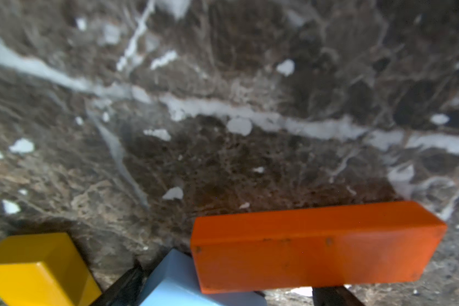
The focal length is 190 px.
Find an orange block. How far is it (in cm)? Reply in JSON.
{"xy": [367, 244], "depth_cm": 6.5}
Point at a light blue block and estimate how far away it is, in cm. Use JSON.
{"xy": [174, 302], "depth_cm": 8.1}
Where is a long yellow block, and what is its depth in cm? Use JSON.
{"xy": [34, 270], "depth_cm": 7.1}
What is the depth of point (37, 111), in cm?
6.0
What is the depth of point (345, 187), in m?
0.07
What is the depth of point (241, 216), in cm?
7.2
